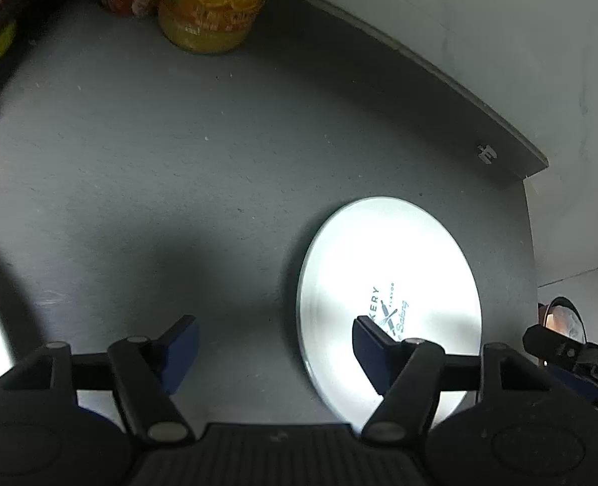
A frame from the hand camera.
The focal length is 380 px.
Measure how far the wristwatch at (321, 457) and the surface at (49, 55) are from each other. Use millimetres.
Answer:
This image doesn't seem to have a wristwatch in it.
